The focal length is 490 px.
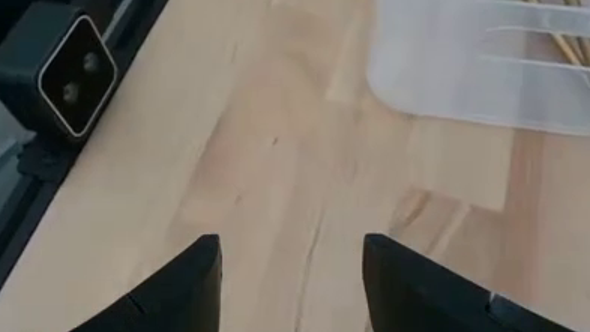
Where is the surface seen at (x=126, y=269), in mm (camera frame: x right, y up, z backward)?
(-74, -45, -207)

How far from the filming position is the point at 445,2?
18.5 cm

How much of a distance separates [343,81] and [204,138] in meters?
0.079

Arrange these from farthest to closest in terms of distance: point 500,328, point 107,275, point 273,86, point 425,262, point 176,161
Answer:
point 273,86 > point 176,161 > point 107,275 > point 425,262 > point 500,328

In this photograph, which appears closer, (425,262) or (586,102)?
(425,262)

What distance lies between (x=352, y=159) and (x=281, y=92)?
0.052m

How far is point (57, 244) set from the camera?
0.210m

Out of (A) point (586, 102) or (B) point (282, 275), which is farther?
(A) point (586, 102)

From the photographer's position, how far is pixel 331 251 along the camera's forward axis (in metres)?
0.215

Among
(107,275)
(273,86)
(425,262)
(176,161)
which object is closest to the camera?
(425,262)

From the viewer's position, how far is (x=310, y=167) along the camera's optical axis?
234 mm

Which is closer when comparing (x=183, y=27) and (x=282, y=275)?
(x=282, y=275)

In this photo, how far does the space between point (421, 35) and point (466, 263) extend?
99mm

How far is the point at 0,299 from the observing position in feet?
0.647

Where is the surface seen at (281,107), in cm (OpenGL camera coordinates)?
(-0.7, 3.0, -25.0)

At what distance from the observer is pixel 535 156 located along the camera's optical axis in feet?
0.794

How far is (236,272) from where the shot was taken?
209mm

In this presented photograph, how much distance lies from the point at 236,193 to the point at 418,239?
0.277 ft

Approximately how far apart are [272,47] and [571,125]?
156 millimetres

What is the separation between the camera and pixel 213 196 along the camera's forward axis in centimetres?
22.5

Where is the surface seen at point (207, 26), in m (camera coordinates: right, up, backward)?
(-0.050, 0.079, -0.273)

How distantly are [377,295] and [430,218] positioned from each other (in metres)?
0.133

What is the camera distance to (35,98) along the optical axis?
18.9cm
